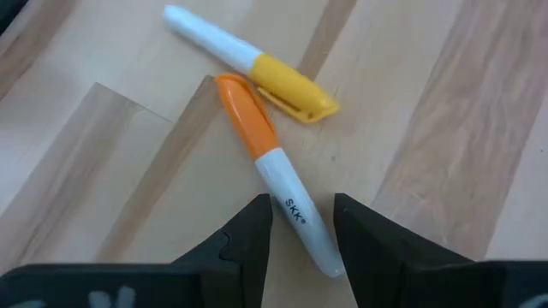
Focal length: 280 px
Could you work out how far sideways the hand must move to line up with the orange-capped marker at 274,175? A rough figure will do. 0.01m left
